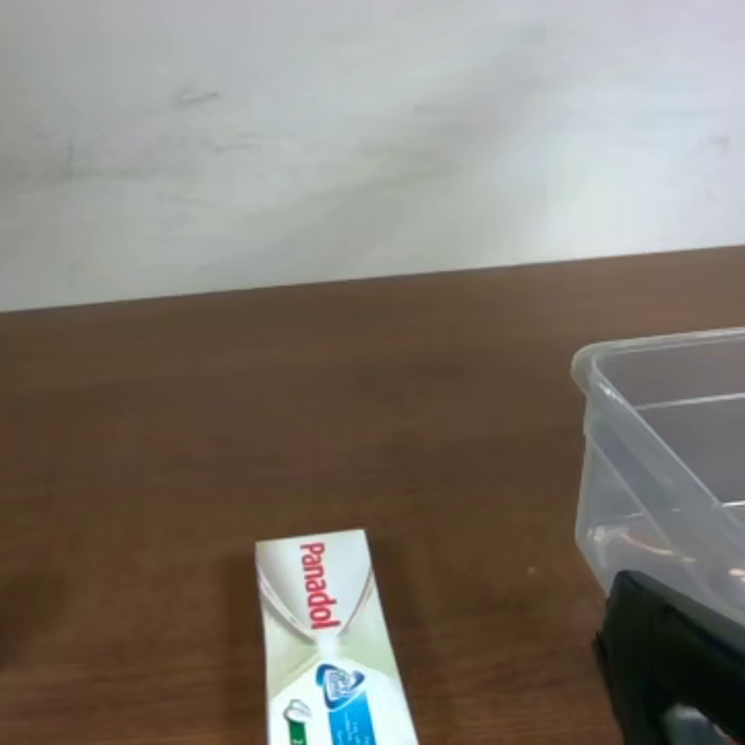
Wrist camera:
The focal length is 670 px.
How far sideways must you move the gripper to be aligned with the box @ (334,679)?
1.9 centimeters right.

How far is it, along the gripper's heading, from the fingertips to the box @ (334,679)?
9.6 centimeters.

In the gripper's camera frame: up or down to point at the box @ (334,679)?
Down.

